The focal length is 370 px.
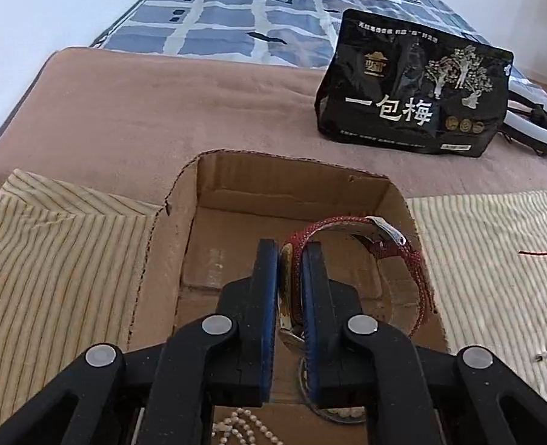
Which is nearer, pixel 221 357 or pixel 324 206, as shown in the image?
pixel 221 357

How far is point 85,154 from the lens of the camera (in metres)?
0.345

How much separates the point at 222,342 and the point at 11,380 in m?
0.221

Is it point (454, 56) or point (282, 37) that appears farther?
point (282, 37)

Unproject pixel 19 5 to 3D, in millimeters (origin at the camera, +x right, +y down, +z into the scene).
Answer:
(-321, -247, 321)

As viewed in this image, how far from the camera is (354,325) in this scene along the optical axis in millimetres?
80

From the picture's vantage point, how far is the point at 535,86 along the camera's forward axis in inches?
28.07

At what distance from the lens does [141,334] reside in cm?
18.9

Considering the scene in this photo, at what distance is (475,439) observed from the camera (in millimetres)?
52

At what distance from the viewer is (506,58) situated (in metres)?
0.364

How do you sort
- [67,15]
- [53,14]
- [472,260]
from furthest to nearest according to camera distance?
1. [67,15]
2. [53,14]
3. [472,260]

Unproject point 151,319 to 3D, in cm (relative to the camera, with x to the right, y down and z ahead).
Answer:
(-7.0, 5.8, 20.5)

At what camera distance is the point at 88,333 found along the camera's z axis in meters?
0.231

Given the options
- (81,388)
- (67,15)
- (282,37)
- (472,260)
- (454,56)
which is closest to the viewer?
(81,388)

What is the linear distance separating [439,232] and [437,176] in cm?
9.5

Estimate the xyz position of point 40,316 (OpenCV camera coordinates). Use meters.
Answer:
(-0.168, 0.075, 0.228)

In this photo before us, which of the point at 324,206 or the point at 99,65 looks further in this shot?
the point at 99,65

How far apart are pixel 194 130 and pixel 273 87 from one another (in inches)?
5.65

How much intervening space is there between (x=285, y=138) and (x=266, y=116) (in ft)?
0.153

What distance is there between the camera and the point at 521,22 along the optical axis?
139.9 cm

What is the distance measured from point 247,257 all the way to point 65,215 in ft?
0.532

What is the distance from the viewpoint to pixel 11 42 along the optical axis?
33.4cm

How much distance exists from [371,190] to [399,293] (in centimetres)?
8.8
